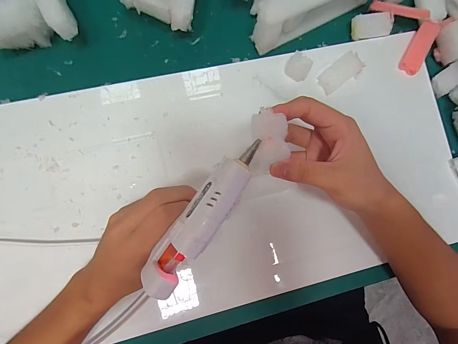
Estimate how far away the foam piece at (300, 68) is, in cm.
34.1
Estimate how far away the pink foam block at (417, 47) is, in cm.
36.7
